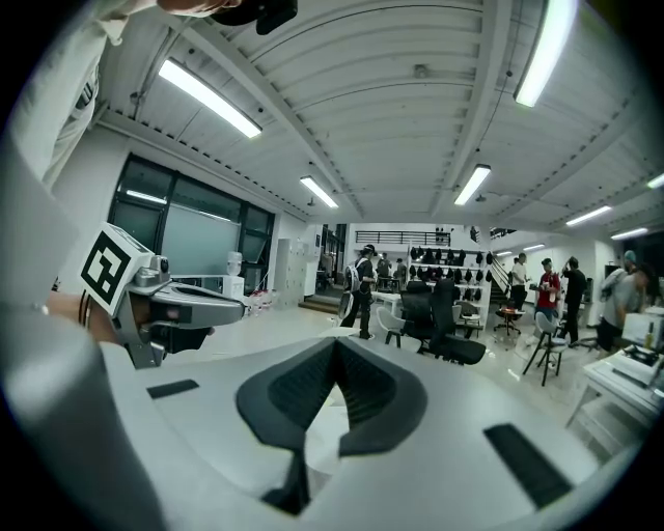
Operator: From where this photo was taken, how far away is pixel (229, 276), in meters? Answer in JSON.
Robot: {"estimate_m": 2.605}
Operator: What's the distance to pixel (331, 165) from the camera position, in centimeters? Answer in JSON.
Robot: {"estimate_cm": 229.6}
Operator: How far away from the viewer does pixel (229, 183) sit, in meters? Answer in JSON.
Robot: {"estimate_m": 2.551}
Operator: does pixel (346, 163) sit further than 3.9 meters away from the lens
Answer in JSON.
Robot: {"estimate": false}
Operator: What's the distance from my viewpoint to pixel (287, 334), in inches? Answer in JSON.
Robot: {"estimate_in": 96.6}
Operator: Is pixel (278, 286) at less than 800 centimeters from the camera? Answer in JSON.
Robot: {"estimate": true}
